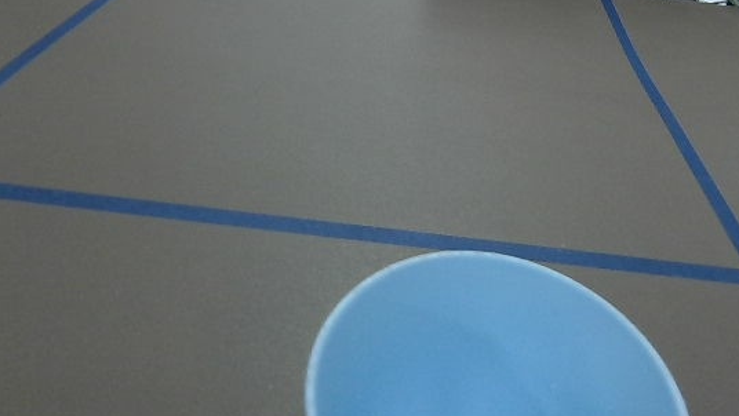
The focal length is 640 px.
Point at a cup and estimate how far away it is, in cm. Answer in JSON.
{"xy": [462, 364], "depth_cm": 17.2}
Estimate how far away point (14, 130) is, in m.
0.313
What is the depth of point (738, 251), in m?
0.306
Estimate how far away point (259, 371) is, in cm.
21.7
